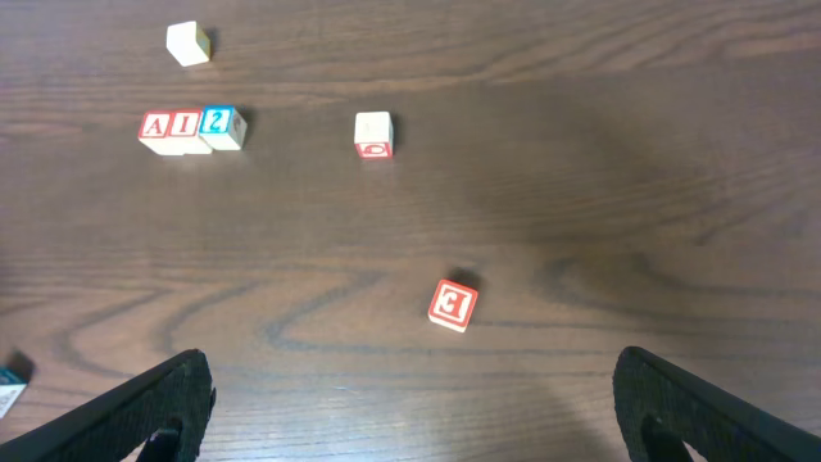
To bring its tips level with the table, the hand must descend 24 centimeters.
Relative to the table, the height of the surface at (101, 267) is 0 centimeters.
